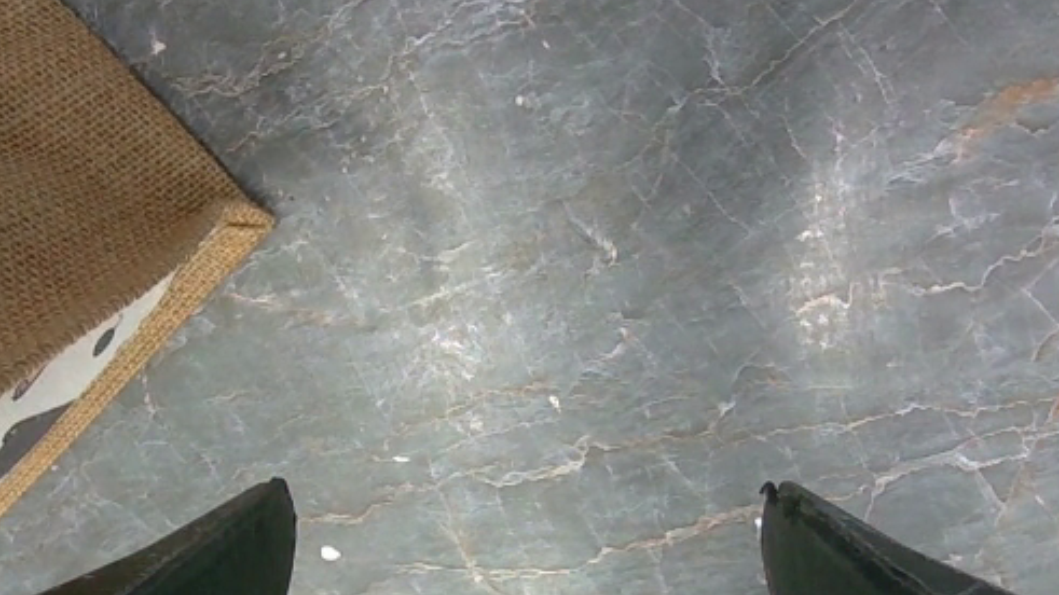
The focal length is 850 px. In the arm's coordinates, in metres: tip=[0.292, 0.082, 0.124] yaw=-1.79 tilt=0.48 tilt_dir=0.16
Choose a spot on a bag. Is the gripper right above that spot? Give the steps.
Bag: pixel (7, 199)
Going straight down, the gripper lands at: (599, 307)
Offset right in the picture ≈ -0.133 m
Offset up in the picture ≈ 0.041 m
Picture right, in the arm's axes = (cos(yaw), sin(yaw)) = (cos(-1.79), sin(-1.79)) = (-0.217, -0.976)
Picture up, in the arm's axes = (-sin(yaw), cos(yaw)) = (0.976, -0.217)
Move = offset right × picture right + offset up × picture up = -0.133 × (-0.217, -0.976) + 0.041 × (0.976, -0.217) = (0.069, 0.121) m
Goal = tip + move = (0.292, 0.082) + (0.069, 0.121) = (0.361, 0.203) m
Length of the move = √(0.069² + 0.121²) = 0.139 m
Lined up (within 0.02 m)? 0.139 ≥ 0.02, so no
